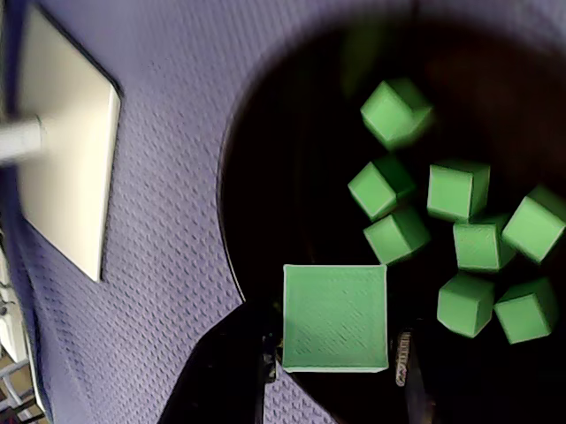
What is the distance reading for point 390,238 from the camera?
0.219 meters
